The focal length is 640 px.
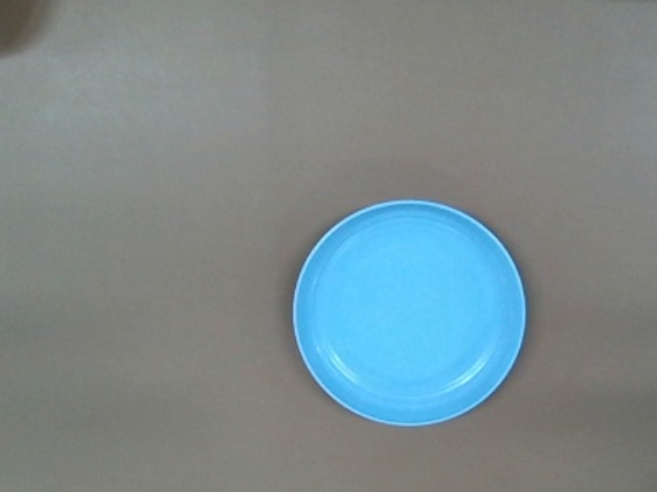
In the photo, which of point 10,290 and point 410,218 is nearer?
point 410,218

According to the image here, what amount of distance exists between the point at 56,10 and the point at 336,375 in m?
0.39

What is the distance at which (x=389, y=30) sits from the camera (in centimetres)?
53.8

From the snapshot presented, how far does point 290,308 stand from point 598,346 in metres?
0.28

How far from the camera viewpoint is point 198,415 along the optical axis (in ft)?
1.98

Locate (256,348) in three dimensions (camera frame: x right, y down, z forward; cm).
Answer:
(-6.5, 9.4, 58.7)

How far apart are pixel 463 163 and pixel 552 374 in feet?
0.67

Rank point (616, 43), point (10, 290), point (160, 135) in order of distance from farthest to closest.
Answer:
point (10, 290) → point (160, 135) → point (616, 43)

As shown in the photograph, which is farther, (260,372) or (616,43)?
(260,372)

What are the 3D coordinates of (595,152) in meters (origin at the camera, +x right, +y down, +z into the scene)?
(0.225, -0.080, 0.525)

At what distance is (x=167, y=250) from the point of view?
1.927 feet

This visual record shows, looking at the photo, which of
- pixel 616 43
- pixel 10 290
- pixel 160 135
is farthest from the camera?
pixel 10 290

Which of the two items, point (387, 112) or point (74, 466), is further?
point (74, 466)

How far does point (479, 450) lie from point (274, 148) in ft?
1.08

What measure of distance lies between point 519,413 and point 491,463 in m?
0.06

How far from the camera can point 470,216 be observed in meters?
0.55

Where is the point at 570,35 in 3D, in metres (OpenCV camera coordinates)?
(0.198, -0.173, 0.518)

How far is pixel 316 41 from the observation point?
0.55 meters

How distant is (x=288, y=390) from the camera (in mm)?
588

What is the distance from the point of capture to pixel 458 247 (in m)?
0.54

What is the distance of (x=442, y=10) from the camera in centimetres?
53.0

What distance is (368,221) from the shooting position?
21.60 inches

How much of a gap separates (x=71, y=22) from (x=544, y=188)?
0.42m
